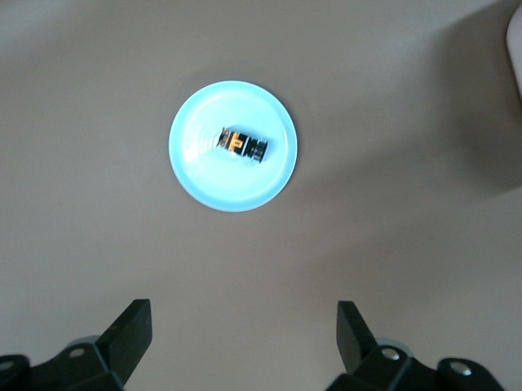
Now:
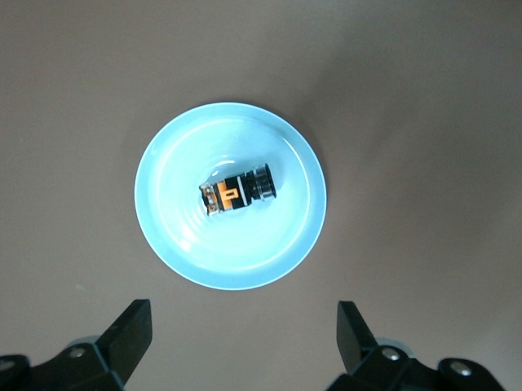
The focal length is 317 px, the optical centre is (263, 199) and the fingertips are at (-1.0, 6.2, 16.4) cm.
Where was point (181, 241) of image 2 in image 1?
[186, 151]
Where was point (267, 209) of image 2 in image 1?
[249, 167]
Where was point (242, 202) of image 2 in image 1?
[240, 152]
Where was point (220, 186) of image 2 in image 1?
[235, 135]
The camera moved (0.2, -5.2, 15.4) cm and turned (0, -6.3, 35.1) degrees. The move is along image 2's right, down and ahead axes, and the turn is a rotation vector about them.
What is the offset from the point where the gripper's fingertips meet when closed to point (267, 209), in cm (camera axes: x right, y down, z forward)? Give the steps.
Same point in image 1: (249, 167)
Lens distortion: small
Corrected for the turn = (249, 167) rotated by (0, 6.3, -35.1) degrees = (266, 171)
Shift in y = 171 - 209 = -38 px
Pixels from centre = 171 - 199 = -28 px
Depth = (focal length × move down - pixels from centre × move ahead) / shift = (317 × (-5.2) - (-28) × 15.4) / (-38) = (-1648.4 - (-431.2)) / (-38) = -1217.2 / (-38) = 32.0 cm
Right of the camera = (x - centre x) × depth / focal length = (267 - 263) × 32.0 / 317 = 0.4 cm
Down from the camera = (y - centre y) × depth / focal length = (209 - 199) × 32.0 / 317 = 1.0 cm
Offset = (right, down, depth) - fingertips = (0.4, 1.0, 32.0) - (-1.0, 6.2, 16.4) = (1.4, -5.2, 15.6) cm
Would the fingertips close on that exact spot? no
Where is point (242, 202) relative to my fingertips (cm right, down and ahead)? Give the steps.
Same point in image 1: (240, 152)
Lens distortion: small
Corrected for the turn = (240, 152) rotated by (0, 6.3, -35.1) degrees = (250, 164)
Shift in y = 164 - 202 = -38 px
Pixels from centre = 164 - 199 = -35 px
Depth = (focal length × move down - pixels from centre × move ahead) / shift = (317 × (-5.2) - (-35) × 15.4) / (-38) = (-1648.4 - (-539)) / (-38) = -1109.4 / (-38) = 29.2 cm
Right of the camera = (x - centre x) × depth / focal length = (242 - 263) × 29.2 / 317 = -1.9 cm
Down from the camera = (y - centre y) × depth / focal length = (202 - 199) × 29.2 / 317 = 0.3 cm
Offset = (right, down, depth) - fingertips = (-1.9, 0.3, 29.2) - (-1.0, 6.2, 16.4) = (-0.9, -5.9, 12.8) cm
Would the fingertips close on that exact spot? no
